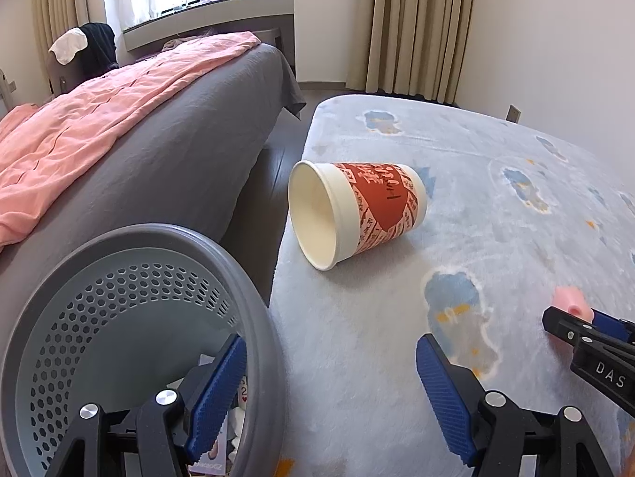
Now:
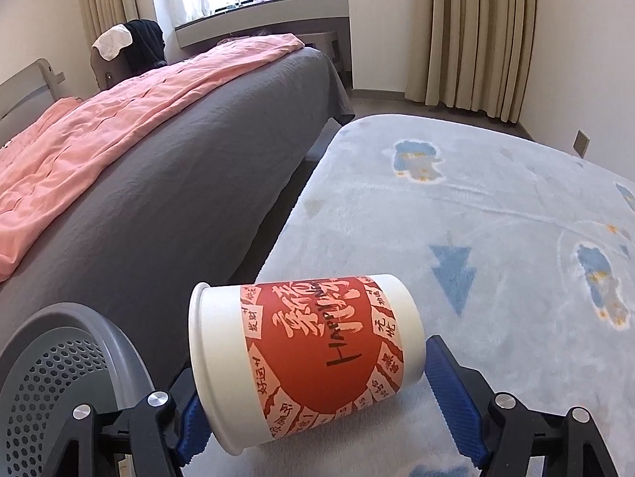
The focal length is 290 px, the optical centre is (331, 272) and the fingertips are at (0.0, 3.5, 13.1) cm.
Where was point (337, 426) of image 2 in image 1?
[378, 253]
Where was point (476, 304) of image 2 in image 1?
[440, 193]
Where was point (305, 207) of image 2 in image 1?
[313, 150]
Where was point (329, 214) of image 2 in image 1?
[333, 153]
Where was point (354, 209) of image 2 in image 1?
[348, 149]
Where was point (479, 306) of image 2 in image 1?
[442, 193]
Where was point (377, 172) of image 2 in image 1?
[357, 130]
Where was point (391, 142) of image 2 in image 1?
[361, 112]
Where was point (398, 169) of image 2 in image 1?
[370, 127]
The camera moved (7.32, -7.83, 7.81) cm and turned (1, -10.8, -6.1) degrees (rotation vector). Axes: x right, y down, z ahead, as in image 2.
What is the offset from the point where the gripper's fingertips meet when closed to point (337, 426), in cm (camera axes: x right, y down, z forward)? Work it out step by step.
Match in image 1: (378, 253)
Lens distortion: too large to triangulate
Estimated depth ≈ 12.5 cm
Right of the camera ≈ 0.3 cm
Down from the camera ≈ 7.4 cm
From the fingertips = (right, down, depth) − fingertips = (0.3, 7.4, 12.5) − (0.0, 3.5, 13.1) = (0.3, 3.9, -0.6) cm
Between the fingers? no
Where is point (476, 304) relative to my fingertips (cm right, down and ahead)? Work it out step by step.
Match in image 1: (440, 193)
Lens distortion: too large to triangulate
Estimated depth ≈ 16.1 cm
Right of the camera ≈ 8.9 cm
Down from the camera ≈ 2.0 cm
From the fingertips = (right, down, depth) − fingertips = (8.9, 2.0, 16.1) − (0.0, 3.5, 13.1) = (8.9, -1.5, 3.0) cm
Between the fingers? no
